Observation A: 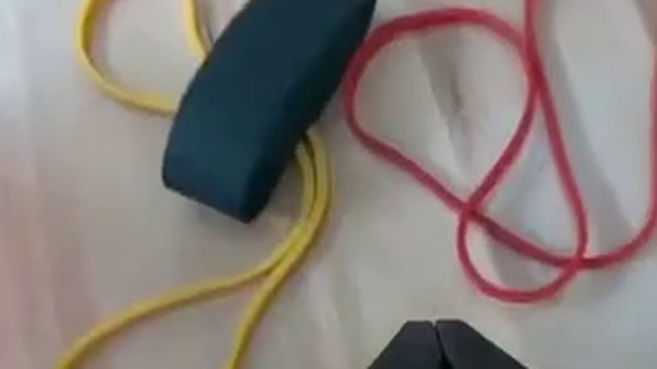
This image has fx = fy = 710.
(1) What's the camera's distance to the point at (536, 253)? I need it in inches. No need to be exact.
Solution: approximately 5 inches
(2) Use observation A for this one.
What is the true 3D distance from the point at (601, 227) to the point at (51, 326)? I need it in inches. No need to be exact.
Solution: approximately 5 inches
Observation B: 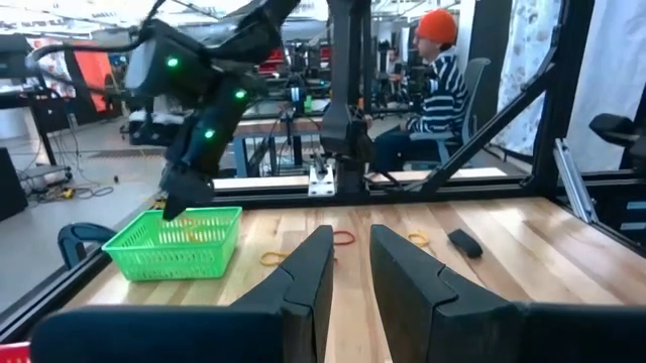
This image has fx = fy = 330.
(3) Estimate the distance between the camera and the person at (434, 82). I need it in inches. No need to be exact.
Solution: approximately 65 inches
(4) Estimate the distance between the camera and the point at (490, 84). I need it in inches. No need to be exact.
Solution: approximately 135 inches
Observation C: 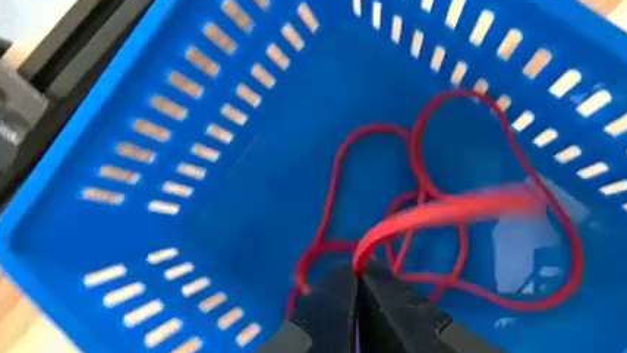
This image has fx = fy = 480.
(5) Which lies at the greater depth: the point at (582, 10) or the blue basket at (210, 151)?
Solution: the blue basket at (210, 151)
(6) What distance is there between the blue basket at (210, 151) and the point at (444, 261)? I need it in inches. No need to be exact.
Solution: approximately 3 inches
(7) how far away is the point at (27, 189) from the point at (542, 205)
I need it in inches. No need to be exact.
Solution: approximately 5 inches
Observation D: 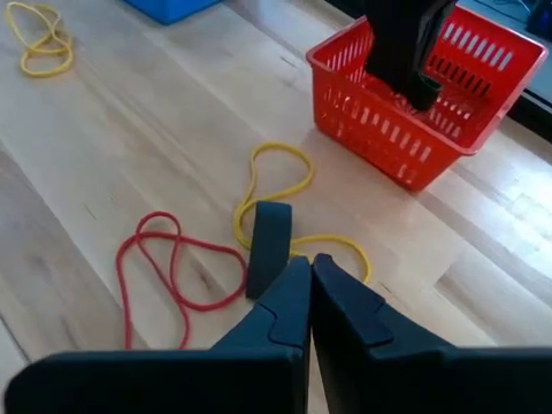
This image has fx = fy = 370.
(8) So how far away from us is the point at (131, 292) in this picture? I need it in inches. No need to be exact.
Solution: approximately 7 inches
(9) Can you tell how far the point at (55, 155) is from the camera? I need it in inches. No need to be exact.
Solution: approximately 9 inches
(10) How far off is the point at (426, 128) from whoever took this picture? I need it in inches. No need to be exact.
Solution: approximately 8 inches
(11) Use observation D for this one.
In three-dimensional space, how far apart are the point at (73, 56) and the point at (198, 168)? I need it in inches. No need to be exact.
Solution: approximately 6 inches
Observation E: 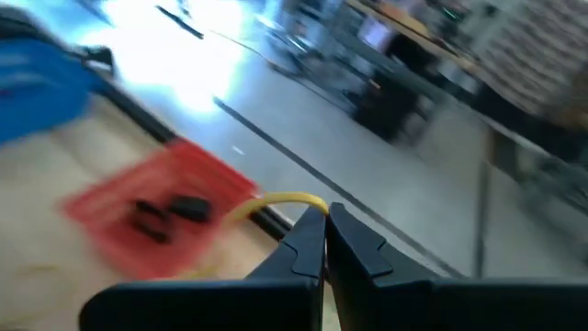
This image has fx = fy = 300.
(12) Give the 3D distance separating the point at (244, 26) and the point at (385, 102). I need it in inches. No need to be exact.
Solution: approximately 84 inches
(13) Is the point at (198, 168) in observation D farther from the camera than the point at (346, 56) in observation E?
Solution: no
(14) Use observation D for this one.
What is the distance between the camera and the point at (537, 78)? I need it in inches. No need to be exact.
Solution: approximately 78 inches
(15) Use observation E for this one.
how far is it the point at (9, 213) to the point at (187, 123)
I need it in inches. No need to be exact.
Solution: approximately 66 inches
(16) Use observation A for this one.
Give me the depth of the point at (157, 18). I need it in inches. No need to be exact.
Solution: approximately 7 inches
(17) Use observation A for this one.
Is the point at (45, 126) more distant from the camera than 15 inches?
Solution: no
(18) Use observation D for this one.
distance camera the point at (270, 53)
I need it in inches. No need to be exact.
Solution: approximately 13 inches
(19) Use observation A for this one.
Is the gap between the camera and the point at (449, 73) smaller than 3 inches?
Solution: no
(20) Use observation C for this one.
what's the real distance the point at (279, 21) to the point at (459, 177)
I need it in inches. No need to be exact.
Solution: approximately 3 inches
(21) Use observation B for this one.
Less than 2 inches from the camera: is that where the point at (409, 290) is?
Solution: no
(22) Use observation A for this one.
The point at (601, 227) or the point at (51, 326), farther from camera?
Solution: the point at (51, 326)
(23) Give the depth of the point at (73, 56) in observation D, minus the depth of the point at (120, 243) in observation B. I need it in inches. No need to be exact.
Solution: -6 inches
